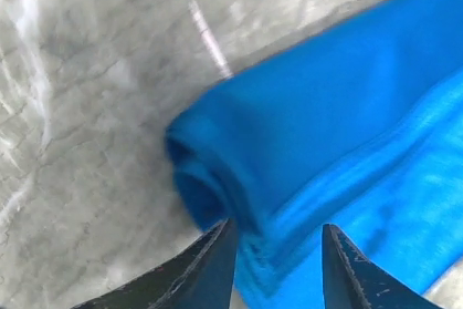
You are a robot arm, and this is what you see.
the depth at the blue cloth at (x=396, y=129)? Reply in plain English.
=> The blue cloth at (x=396, y=129) has a depth from the camera of 22.4 cm.
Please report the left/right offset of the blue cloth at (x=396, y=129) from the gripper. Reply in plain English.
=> The left/right gap between the gripper fingers and the blue cloth at (x=396, y=129) measures 5.7 cm to the right.
